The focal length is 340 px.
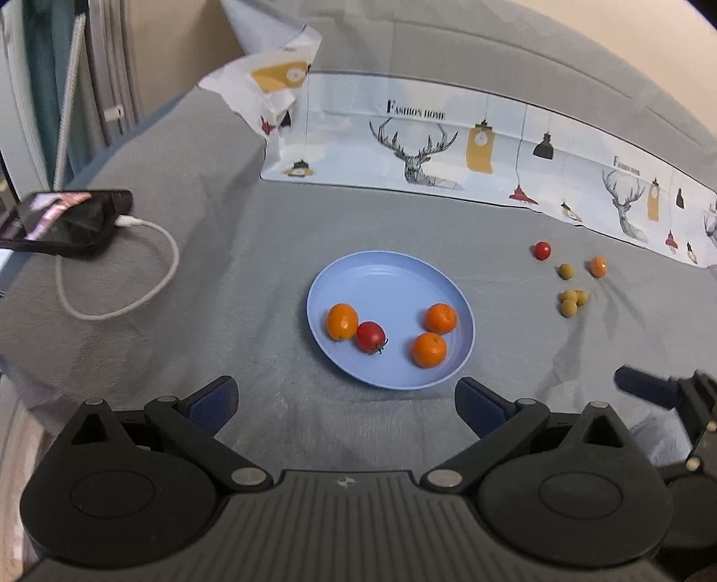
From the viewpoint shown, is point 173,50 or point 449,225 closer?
point 449,225

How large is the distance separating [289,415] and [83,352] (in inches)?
7.64

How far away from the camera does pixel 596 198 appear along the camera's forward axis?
2.165 feet

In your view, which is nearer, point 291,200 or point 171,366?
point 171,366

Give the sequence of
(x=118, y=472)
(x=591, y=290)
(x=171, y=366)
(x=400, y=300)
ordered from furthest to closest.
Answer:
(x=591, y=290) > (x=400, y=300) > (x=171, y=366) > (x=118, y=472)

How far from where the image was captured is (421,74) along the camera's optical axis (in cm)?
55.1

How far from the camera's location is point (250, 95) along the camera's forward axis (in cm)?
47.6

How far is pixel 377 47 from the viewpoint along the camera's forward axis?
51.8 cm

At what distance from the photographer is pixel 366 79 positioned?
561mm

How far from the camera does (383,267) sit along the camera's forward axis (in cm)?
43.2

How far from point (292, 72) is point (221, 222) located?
1.191 feet

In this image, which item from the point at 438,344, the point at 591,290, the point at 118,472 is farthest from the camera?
the point at 591,290

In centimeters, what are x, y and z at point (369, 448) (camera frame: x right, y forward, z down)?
(1.9, 28.9, 13.9)

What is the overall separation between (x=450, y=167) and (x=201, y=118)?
0.500 metres

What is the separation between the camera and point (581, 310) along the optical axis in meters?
0.440

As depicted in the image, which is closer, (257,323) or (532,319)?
(257,323)

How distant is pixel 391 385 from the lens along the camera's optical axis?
0.333m

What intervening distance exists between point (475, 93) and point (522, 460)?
28.49 inches

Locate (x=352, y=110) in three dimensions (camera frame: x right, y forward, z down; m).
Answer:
(0.006, 0.604, -0.385)

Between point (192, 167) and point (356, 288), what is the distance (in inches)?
9.61

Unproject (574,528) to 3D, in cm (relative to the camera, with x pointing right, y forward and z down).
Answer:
(4.0, 3.8, 4.1)

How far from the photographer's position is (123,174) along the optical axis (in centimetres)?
26.0

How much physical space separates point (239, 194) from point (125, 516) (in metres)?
0.444
